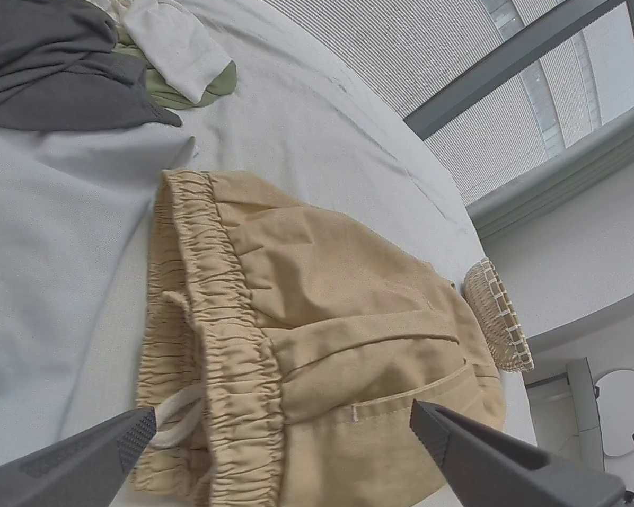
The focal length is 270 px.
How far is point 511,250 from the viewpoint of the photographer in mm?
1744

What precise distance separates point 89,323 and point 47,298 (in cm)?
2.4

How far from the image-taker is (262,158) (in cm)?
27.3

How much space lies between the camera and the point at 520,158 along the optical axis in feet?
4.77

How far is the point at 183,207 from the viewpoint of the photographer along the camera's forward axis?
0.15 metres

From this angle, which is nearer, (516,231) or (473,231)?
(473,231)

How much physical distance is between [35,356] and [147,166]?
0.13 m

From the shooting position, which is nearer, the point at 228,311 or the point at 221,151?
the point at 228,311

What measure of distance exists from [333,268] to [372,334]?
0.06 meters

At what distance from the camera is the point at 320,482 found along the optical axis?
93 mm

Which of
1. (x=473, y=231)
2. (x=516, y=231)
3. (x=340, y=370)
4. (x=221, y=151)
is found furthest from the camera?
(x=516, y=231)

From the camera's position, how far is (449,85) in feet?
4.02

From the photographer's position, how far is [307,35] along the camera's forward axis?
2.688ft

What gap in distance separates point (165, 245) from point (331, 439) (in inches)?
5.44

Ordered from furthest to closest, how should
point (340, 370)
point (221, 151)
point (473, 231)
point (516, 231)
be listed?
point (516, 231) → point (473, 231) → point (221, 151) → point (340, 370)

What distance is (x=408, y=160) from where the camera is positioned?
768 millimetres

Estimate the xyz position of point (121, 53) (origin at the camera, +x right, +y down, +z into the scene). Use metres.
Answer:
(-0.154, -0.171, 0.164)

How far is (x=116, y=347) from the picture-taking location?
112 mm

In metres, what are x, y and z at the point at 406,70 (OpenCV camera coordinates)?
(0.441, -0.864, 1.161)

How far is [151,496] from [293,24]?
3.709ft

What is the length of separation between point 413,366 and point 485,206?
75.06 inches

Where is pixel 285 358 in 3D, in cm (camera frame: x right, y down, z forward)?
(-1.2, 4.3, 10.8)

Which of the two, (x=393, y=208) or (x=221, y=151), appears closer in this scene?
(x=221, y=151)
